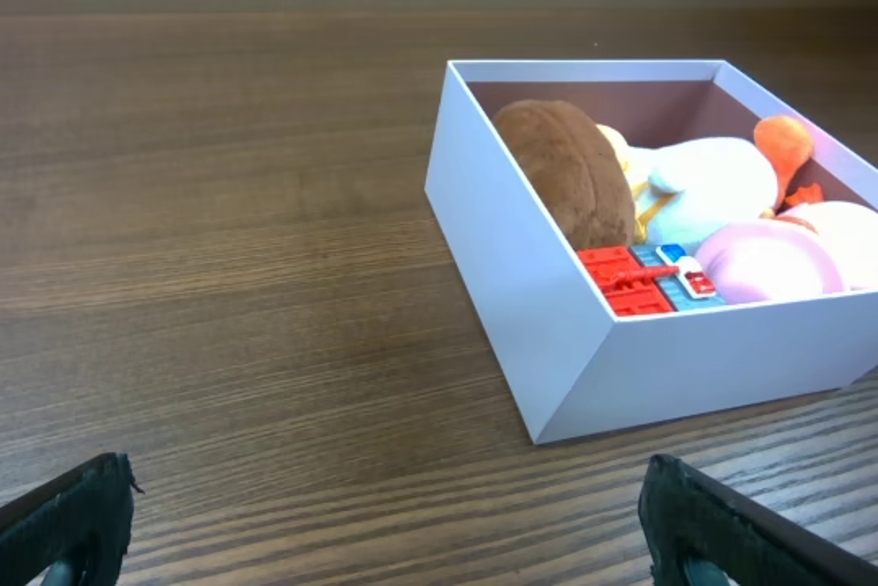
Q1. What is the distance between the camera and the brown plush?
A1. 10.2 inches.

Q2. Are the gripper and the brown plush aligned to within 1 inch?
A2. No.

